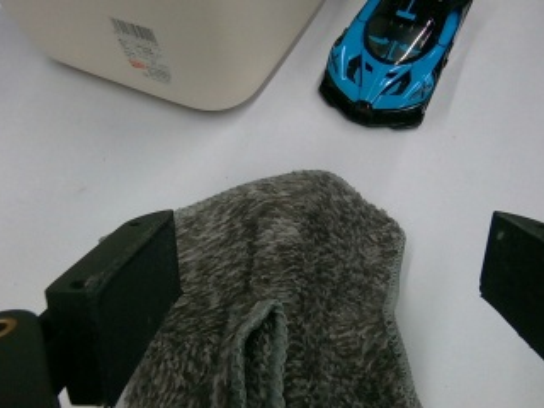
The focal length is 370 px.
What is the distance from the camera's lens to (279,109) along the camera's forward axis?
0.765 feet

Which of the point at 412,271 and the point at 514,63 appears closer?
the point at 412,271

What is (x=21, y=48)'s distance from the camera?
0.908 ft

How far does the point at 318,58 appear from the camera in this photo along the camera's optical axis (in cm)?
25.3

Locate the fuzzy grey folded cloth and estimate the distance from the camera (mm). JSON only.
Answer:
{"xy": [294, 288], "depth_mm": 120}

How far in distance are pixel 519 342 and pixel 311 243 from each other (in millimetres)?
109

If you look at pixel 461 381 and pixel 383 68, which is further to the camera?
pixel 383 68

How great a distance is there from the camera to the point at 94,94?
0.250 m

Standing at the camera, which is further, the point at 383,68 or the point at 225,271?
the point at 383,68

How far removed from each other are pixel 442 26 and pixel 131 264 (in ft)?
0.781

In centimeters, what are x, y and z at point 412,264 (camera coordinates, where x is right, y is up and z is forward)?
(7.0, -3.0, 17.8)

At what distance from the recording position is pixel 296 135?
8.76 inches

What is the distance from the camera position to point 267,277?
0.124 m

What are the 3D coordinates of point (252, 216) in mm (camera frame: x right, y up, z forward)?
(-8, -5, 149)

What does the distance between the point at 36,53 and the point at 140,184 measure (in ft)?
0.482

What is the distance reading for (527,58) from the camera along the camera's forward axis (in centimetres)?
24.1

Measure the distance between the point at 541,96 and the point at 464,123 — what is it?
2.33 inches

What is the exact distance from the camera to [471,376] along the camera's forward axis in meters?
0.152
